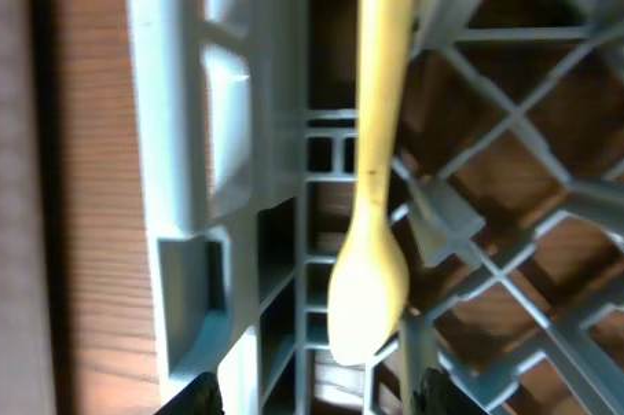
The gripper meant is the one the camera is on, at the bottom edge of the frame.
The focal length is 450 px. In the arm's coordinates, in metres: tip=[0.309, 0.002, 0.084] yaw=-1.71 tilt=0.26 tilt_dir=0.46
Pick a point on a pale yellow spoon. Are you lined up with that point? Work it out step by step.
Pale yellow spoon: pixel (367, 290)
Spot straight below the gripper: (339, 306)
Offset right in the image: about 0.009 m
Offset up in the image: about 0.006 m
Image right, in the arm's axes = (cos(yaw), sin(yaw)) = (cos(-1.71), sin(-1.71)) = (-0.139, -0.990)
Image up, in the arm's axes = (-sin(yaw), cos(yaw)) = (0.990, -0.139)
Move = offset right * image right + offset up * image up = 0.009 * (-0.139, -0.990) + 0.006 * (0.990, -0.139) = (0.005, -0.010) m
Goal = tip + move = (0.309, 0.002) + (0.005, -0.010) = (0.314, -0.008) m
Distance to move = sqrt(0.005^2 + (-0.010)^2) = 0.011 m
Lined up (within 0.02 m)? 0.011 < 0.02, so yes
